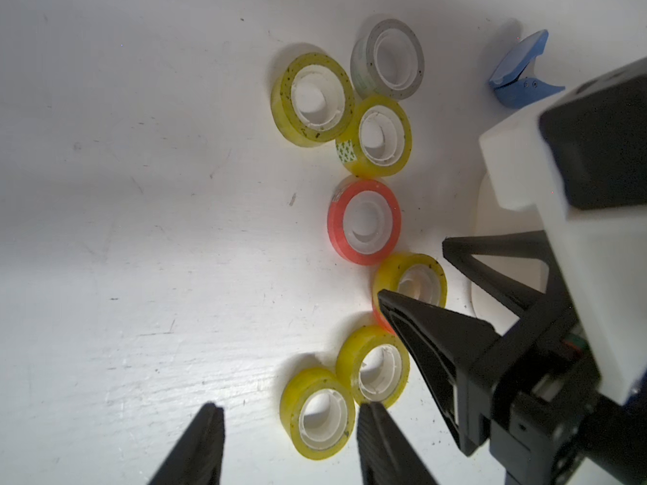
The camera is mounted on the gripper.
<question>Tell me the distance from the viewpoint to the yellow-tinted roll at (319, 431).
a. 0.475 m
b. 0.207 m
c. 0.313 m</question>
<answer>b</answer>
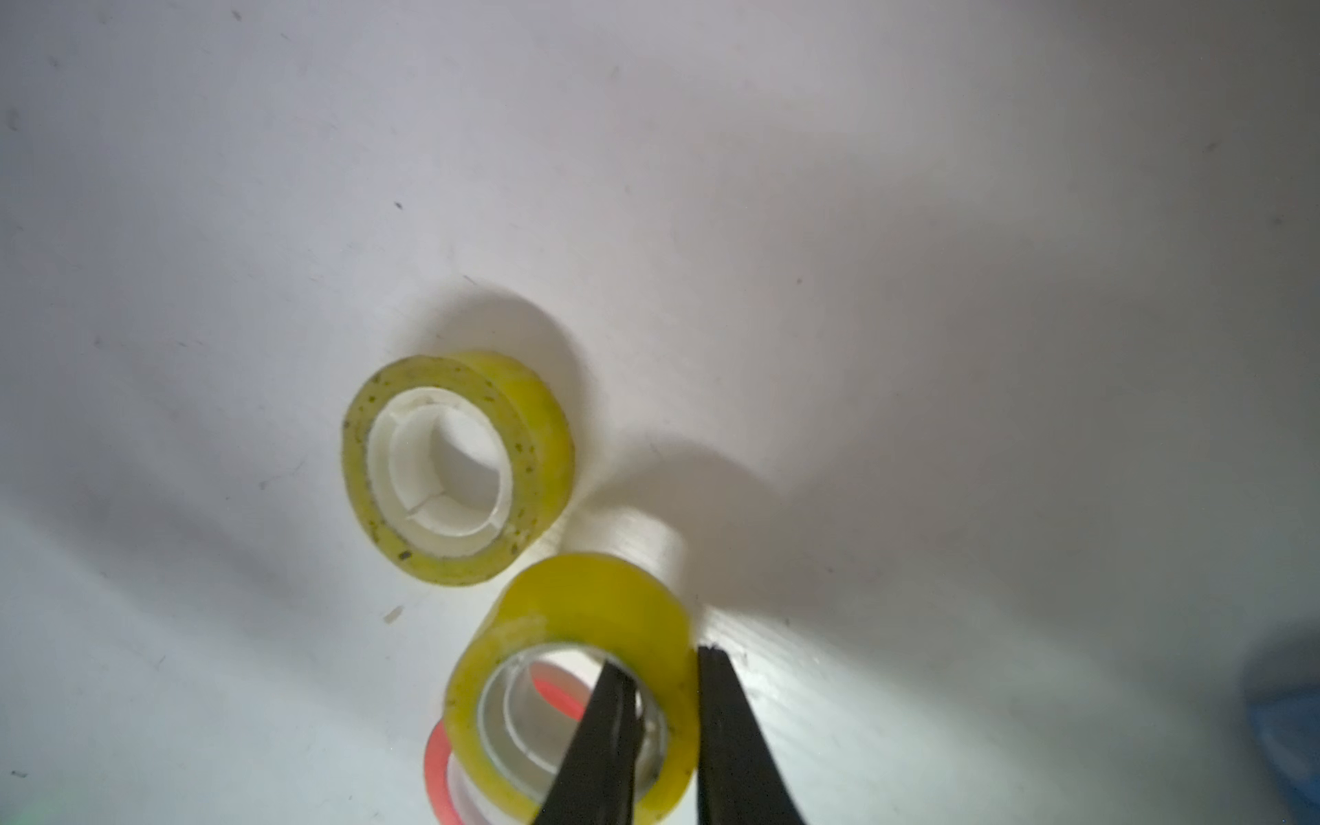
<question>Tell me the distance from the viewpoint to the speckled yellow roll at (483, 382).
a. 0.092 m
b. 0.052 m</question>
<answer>a</answer>
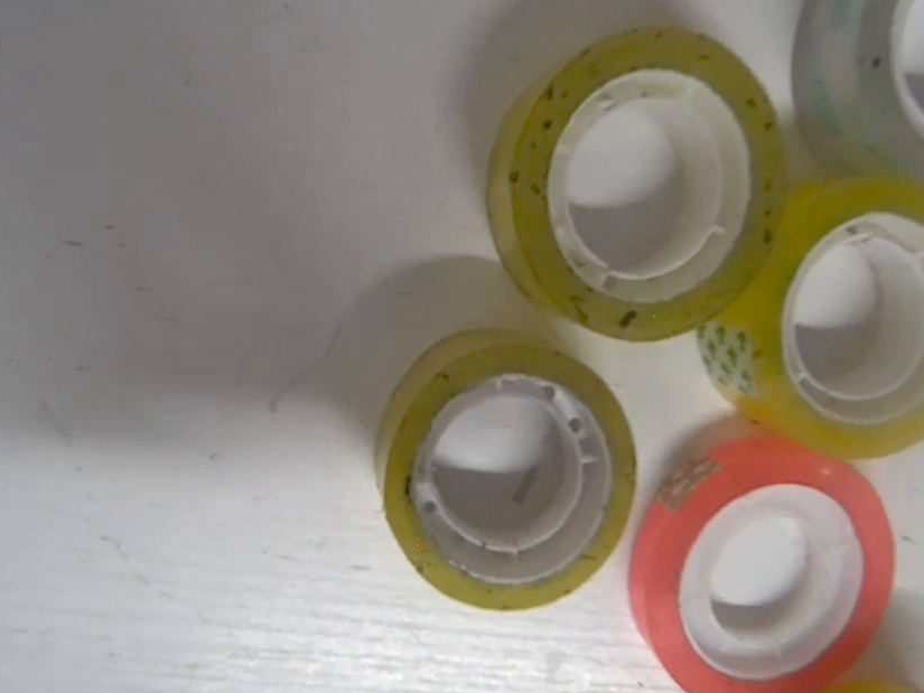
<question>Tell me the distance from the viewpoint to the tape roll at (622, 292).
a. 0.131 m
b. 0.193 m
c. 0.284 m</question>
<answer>a</answer>
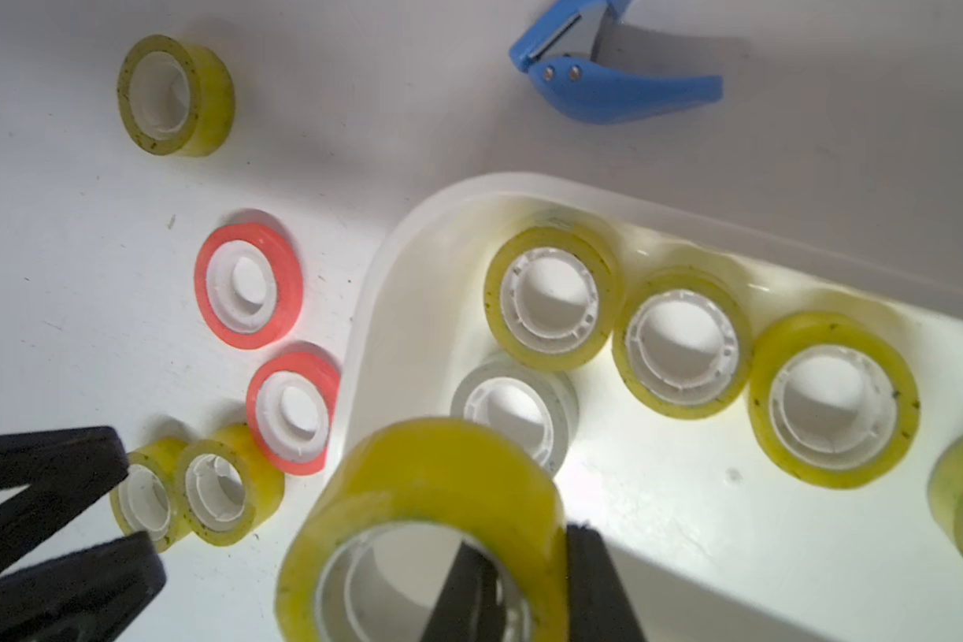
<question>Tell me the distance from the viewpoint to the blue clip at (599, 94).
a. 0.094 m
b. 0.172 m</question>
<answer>b</answer>
